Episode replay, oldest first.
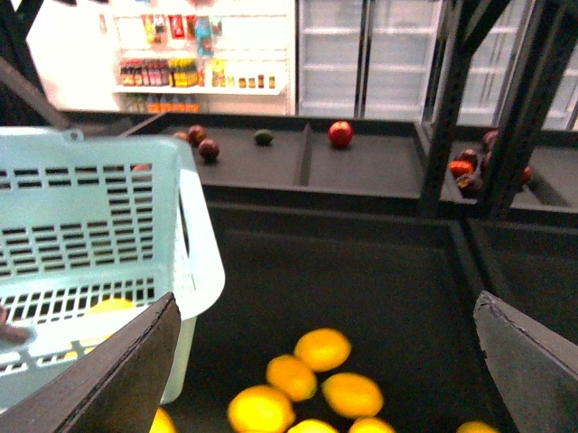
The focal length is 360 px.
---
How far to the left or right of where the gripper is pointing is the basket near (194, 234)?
I'd say 89 millimeters left.
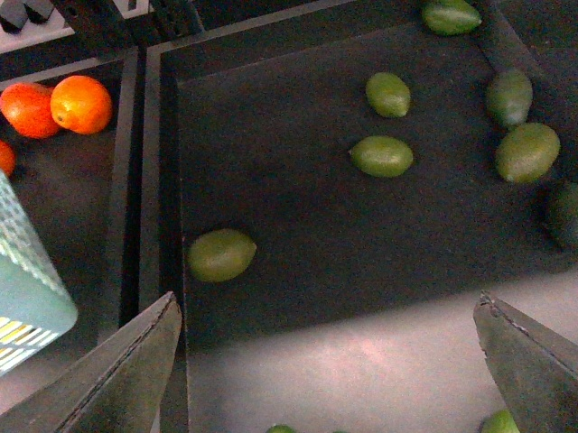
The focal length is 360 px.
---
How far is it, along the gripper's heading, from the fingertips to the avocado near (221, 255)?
About 272 millimeters, forward only.
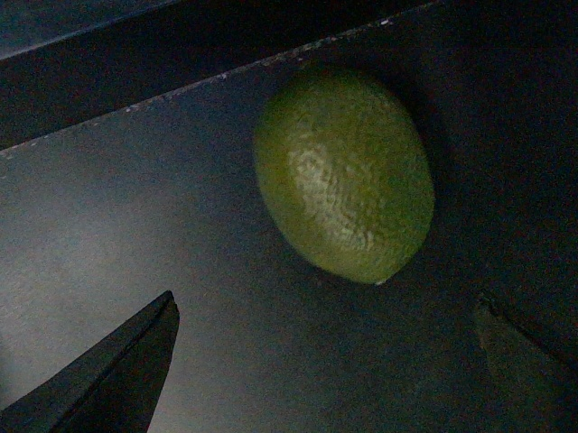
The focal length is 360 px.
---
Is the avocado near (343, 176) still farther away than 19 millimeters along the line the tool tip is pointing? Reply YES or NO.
YES
